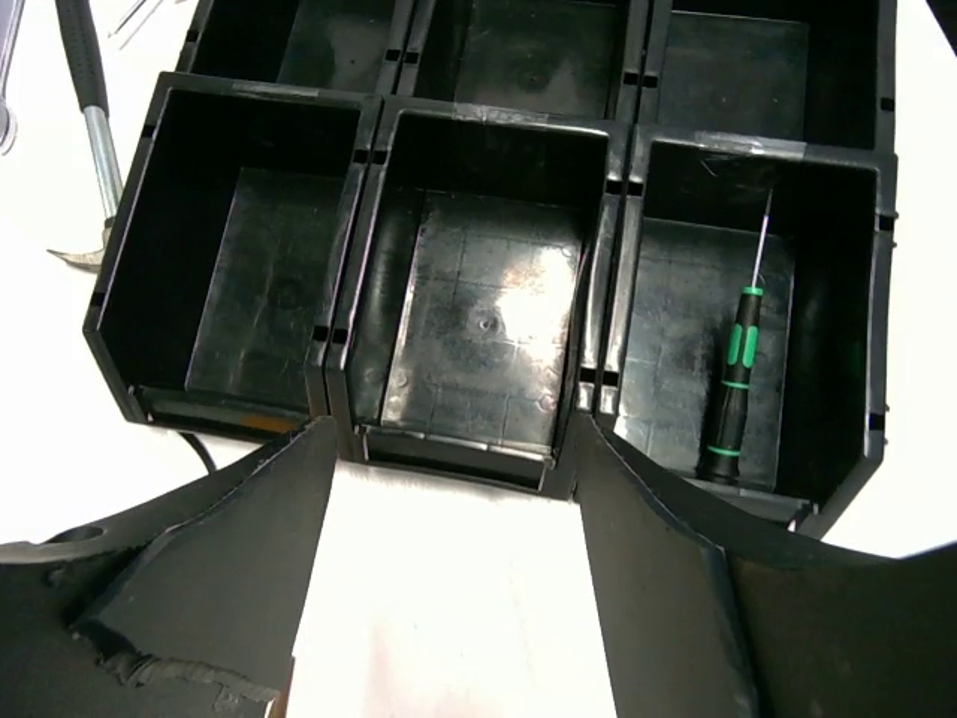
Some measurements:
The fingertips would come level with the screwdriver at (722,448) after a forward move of 77 mm.
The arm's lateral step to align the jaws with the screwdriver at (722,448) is 131 mm right.
